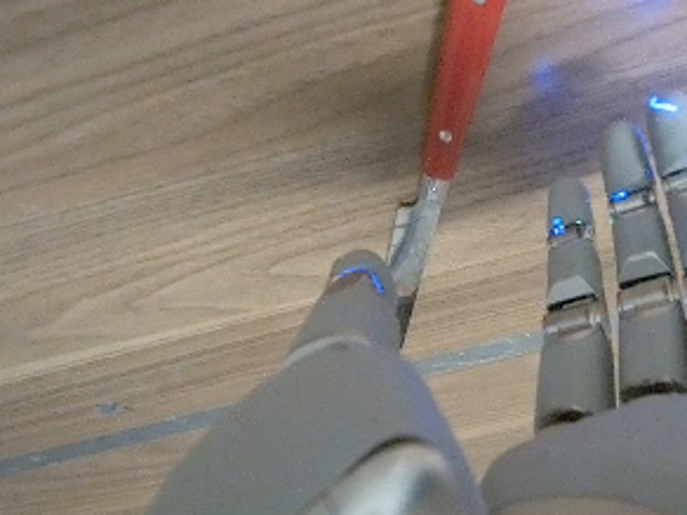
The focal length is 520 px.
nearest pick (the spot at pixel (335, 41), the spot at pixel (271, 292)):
spot at pixel (335, 41)
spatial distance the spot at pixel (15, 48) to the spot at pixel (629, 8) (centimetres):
20
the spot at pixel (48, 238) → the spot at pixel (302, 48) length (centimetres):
14
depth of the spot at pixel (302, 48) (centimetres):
19
